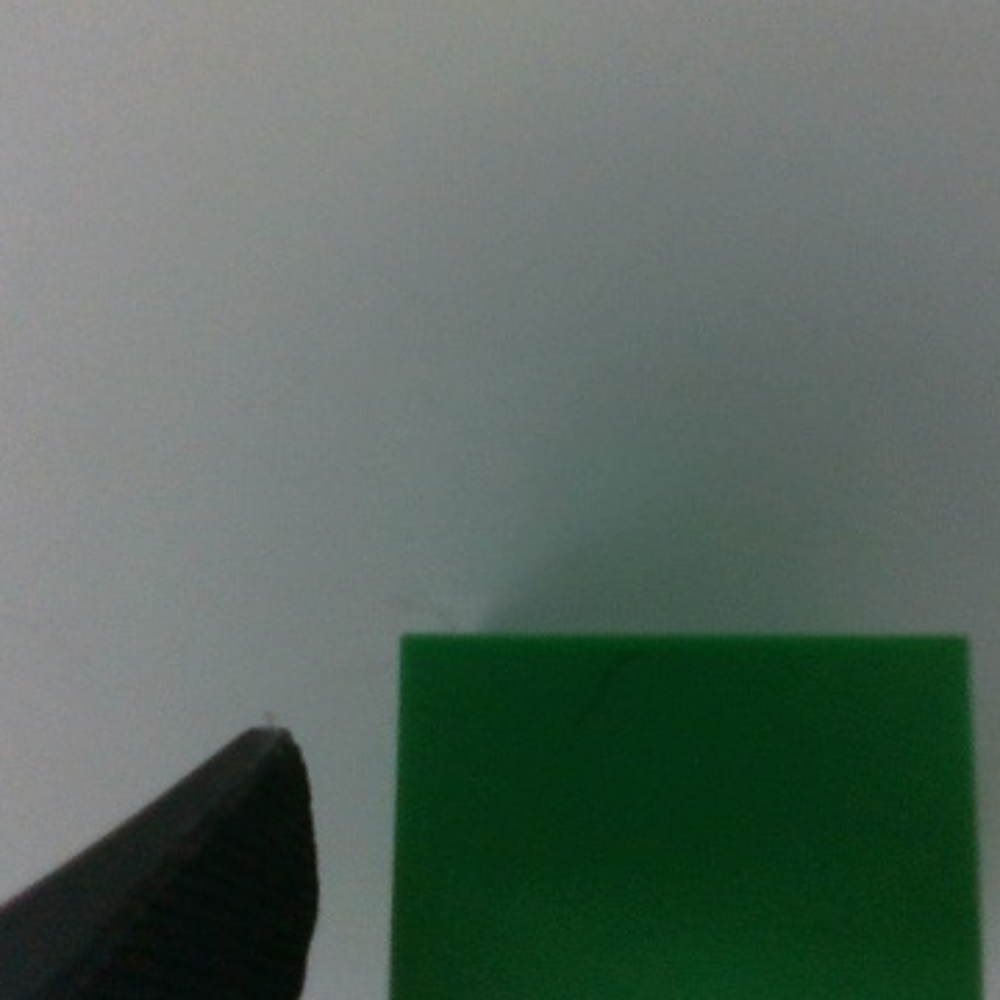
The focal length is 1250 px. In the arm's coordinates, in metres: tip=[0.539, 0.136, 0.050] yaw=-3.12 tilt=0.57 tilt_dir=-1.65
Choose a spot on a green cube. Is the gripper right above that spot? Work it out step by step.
Green cube: pixel (684, 815)
Going straight down, the gripper lands at: (684, 845)
Error right in the image ≈ 0.000 m
Error up in the image ≈ 0.003 m
Image right, in the arm's axes = (cos(yaw), sin(yaw)) = (cos(-3.12), sin(-3.12)) = (-1.000, -0.022)
Image up, in the arm's axes = (-sin(yaw), cos(yaw)) = (0.022, -1.000)
Move = error right × image right + error up × image up = 0.000 × (-1.000, -0.022) + 0.003 × (0.022, -1.000) = (0.000, -0.003) m
New position = tip + move = (0.539, 0.136) + (0.000, -0.003) = (0.539, 0.133) m
Length of the move = √(0.000² + (-0.003)²) = 0.003 m
Lined up (within 0.02 m)? 0.003 < 0.02, so yes
